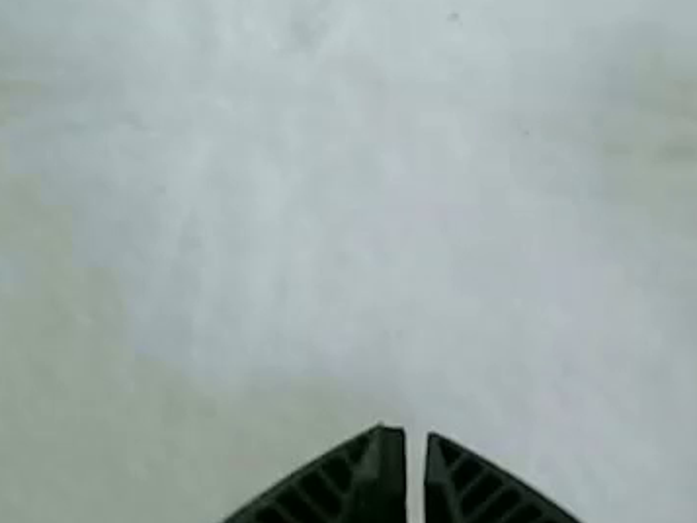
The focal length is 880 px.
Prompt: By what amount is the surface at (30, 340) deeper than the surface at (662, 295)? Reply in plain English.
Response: Approximately 2.4 cm.

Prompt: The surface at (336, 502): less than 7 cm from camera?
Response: No

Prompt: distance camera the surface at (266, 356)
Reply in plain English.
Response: 16.6 cm.

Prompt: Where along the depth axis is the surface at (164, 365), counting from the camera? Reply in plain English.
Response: 17.0 cm, roughly.

